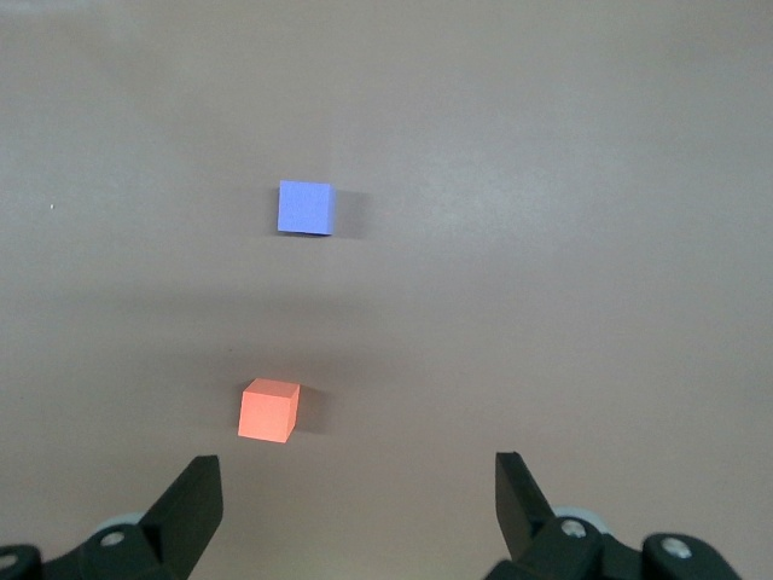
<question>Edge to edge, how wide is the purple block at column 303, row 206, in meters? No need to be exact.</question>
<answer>~0.07 meters.</answer>
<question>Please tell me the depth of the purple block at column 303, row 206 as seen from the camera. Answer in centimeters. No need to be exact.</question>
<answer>~56 centimeters.</answer>
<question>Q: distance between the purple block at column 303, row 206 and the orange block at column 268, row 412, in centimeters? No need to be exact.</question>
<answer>~26 centimeters.</answer>
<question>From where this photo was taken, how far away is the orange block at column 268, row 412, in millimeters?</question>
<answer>~593 millimeters.</answer>
